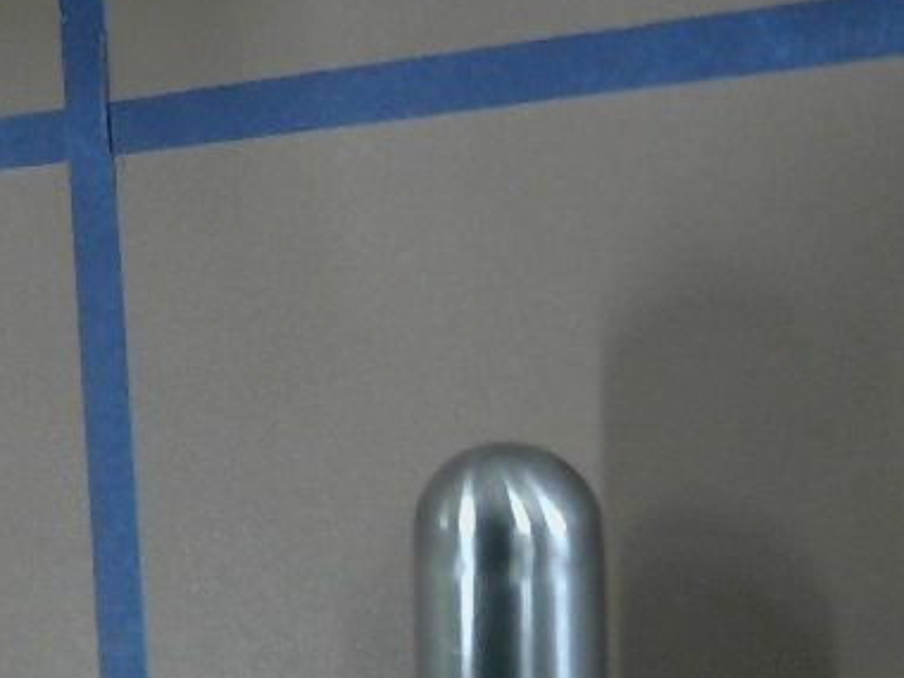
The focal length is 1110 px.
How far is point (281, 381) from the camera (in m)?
0.189
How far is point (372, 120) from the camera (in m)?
0.184
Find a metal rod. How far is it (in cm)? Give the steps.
Pixel: (510, 524)
Edges: (417, 624), (603, 624)
Apparent size = 603 - 417 = 186 px
Real size ~ 2.3 cm
Distance = focal length * real size / apparent size = 1110 * 2.3 / 186 = 13.7 cm
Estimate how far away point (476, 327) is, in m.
0.177
